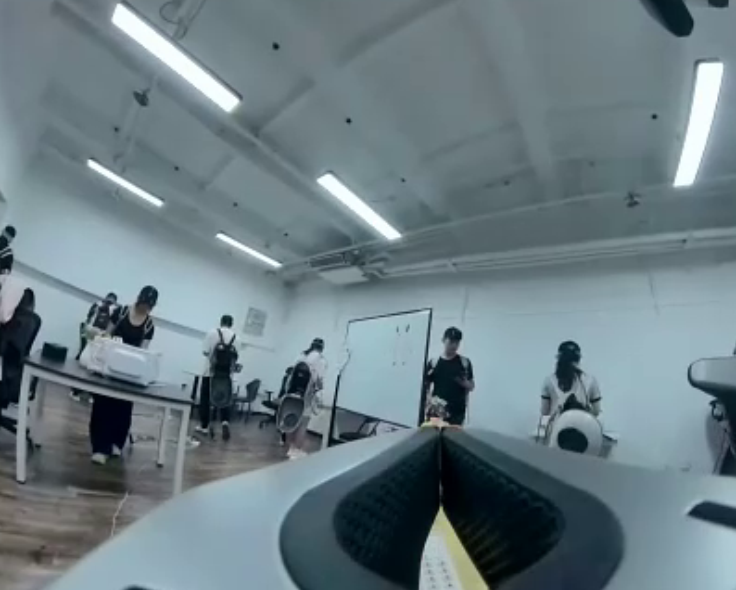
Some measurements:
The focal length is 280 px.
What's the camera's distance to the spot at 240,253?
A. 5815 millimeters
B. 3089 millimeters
A.
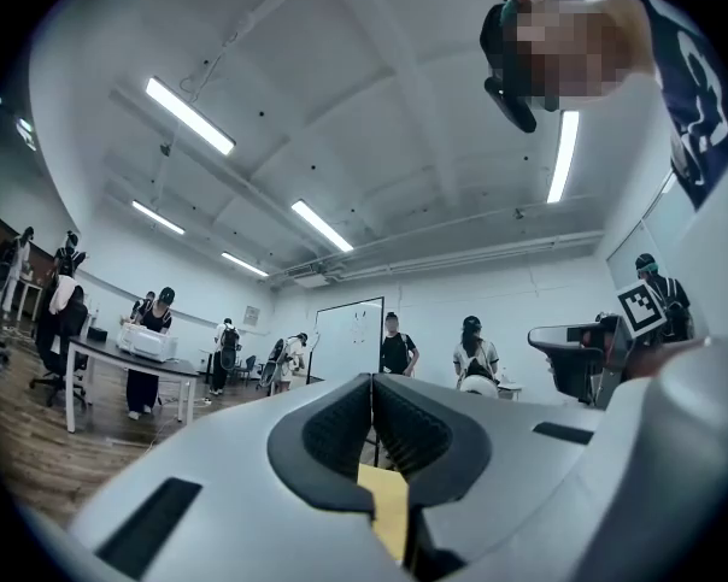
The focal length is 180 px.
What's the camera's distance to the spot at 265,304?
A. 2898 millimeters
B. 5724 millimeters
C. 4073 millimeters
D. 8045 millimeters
B.
